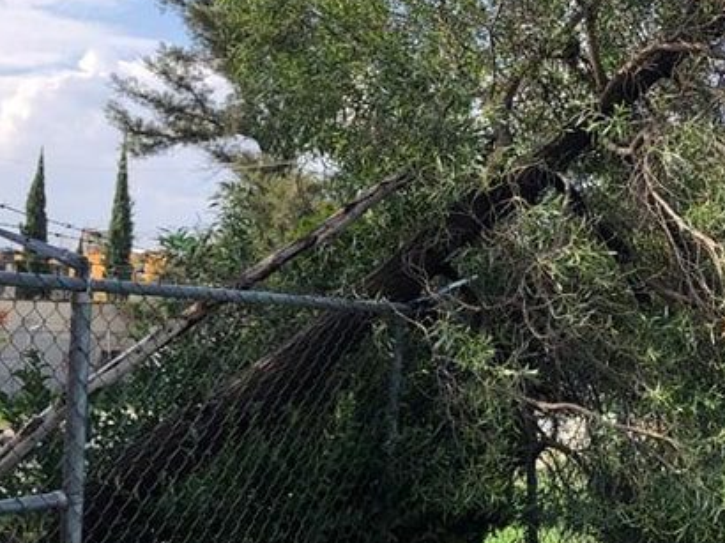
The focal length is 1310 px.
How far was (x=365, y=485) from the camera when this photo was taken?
18.7ft

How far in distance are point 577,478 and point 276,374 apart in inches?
52.6

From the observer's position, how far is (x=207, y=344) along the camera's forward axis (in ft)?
17.7

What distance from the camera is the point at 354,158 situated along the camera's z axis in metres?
6.09

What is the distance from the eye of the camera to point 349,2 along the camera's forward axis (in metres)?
5.91

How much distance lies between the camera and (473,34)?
19.1 ft

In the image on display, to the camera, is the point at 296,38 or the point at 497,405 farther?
the point at 296,38

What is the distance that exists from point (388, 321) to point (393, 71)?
3.56 ft

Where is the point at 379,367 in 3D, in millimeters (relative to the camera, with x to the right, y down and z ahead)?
(78, 413, 5797)

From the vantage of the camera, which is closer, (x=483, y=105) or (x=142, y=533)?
(x=142, y=533)

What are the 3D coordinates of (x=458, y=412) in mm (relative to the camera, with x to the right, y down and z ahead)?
(414, 599, 5634)

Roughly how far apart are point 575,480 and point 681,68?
188cm

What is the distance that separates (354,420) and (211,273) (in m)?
1.08

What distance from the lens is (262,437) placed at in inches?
203

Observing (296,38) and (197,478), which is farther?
(296,38)

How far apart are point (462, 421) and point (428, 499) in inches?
14.8

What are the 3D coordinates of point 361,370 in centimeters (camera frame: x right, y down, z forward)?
(0, 42, 576)

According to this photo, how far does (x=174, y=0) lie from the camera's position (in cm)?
2706

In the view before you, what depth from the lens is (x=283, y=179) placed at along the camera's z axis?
738 cm

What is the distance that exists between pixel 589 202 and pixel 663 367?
89 centimetres

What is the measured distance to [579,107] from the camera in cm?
579
